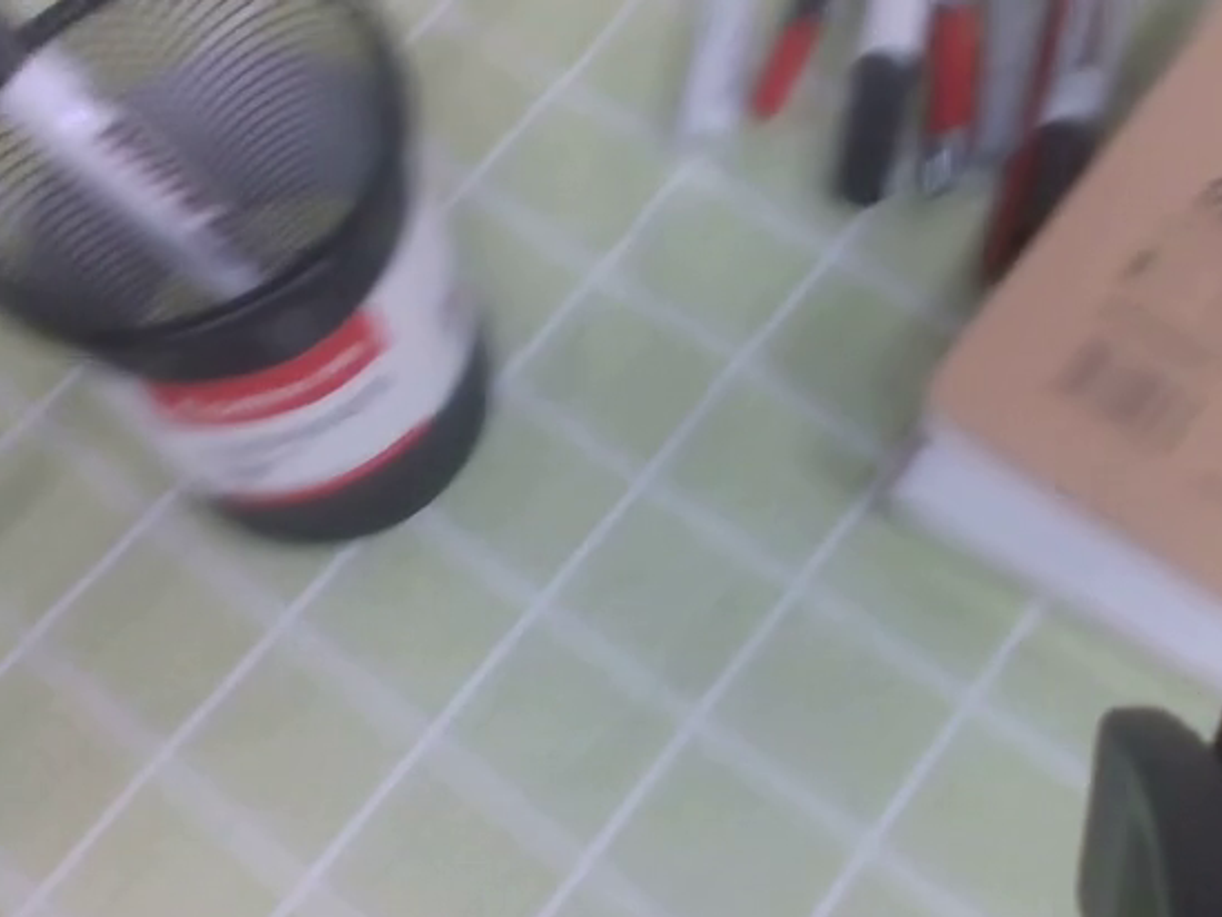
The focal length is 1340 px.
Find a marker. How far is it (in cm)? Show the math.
Location: (864, 127)
Edges: (851, 93), (907, 106)
Apparent size = sqrt((907 - 851)**2 + (106 - 93)**2) = 57 px
Real size ~ 1.5 cm
Distance = focal length * real size / apparent size = 1340 * 1.5 / 57 = 35.3 cm
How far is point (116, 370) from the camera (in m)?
0.253
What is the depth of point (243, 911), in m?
0.297
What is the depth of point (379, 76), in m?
0.258
